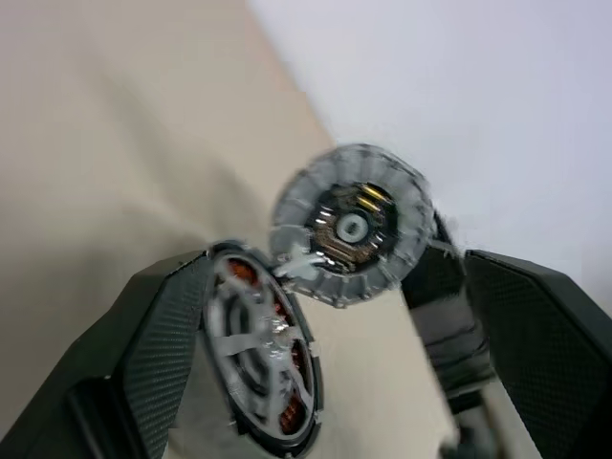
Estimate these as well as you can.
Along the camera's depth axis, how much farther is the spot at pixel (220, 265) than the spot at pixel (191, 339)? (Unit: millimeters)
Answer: 57 millimetres
